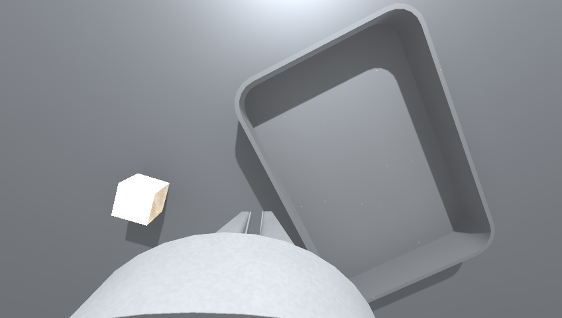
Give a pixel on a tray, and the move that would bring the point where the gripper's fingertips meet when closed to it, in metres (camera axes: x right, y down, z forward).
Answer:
[370,153], offset (0.085, -0.036, 0.060)

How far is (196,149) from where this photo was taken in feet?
0.652

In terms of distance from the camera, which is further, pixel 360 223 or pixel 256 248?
pixel 360 223

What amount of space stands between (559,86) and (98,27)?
1.153 feet

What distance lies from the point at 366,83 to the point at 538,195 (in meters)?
0.182

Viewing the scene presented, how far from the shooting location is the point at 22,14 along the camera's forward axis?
0.176m

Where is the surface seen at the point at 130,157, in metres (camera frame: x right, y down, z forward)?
(-0.120, -0.001, 0.199)

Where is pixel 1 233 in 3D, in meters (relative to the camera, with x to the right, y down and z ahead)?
(-0.233, 0.062, 0.209)

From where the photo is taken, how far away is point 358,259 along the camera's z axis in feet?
0.720

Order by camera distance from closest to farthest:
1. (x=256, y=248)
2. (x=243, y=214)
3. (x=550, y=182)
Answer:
(x=256, y=248)
(x=243, y=214)
(x=550, y=182)

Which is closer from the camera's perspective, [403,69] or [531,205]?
[403,69]

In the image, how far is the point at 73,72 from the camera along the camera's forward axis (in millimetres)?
185

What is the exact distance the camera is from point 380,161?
0.202 meters

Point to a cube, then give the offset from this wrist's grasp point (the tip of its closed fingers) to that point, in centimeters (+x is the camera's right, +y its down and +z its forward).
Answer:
(140,199), offset (-8.7, -0.3, 3.9)

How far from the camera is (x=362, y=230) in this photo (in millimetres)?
214

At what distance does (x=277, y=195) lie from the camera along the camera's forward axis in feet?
0.685

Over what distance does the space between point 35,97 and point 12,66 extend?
0.025 m

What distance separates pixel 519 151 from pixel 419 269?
128 millimetres

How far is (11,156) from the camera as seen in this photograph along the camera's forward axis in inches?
7.71
